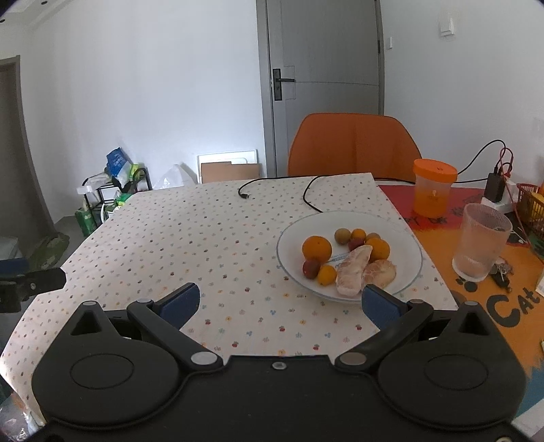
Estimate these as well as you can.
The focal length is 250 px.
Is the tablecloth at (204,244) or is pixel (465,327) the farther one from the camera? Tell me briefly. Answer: It's the tablecloth at (204,244).
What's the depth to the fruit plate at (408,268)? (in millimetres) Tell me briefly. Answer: Roughly 309 mm.
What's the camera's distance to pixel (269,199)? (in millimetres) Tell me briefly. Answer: About 574 mm.
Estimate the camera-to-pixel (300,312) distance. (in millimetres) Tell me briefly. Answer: About 295 mm from the camera.
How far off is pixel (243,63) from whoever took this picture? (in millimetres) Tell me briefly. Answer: It's about 1501 mm away.
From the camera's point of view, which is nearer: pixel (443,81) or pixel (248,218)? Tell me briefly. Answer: I'd say pixel (248,218).
